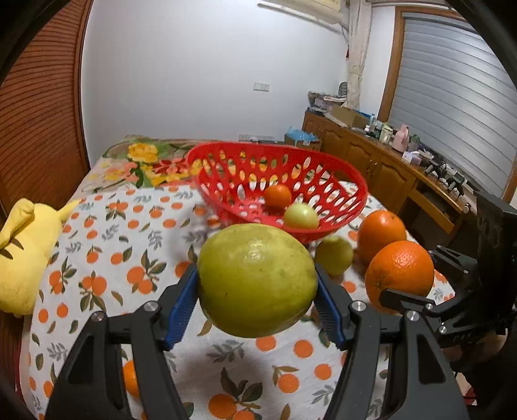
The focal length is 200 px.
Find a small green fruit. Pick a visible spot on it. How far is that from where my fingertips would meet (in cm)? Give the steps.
Where the fingertips would meet: at (256, 266), depth ≈ 13.1 cm
Small green fruit: at (301, 216), depth ≈ 26.2 cm
Ahead = object depth - fingertip depth = 26.2 - 13.1 = 13.1 cm
Right of the fingertips ≈ 6.0 cm
Down from the fingertips ≈ -3.2 cm
Total distance = √(ahead² + right² + down²) = √(13.1² + 6.0² + (-3.2)²) = 14.8 cm
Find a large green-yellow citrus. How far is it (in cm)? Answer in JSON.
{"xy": [257, 279], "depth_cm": 7.7}
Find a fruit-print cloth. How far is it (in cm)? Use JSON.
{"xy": [107, 252], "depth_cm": 21.6}
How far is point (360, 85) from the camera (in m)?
1.61
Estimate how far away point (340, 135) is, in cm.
164.1
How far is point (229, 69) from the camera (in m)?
1.60
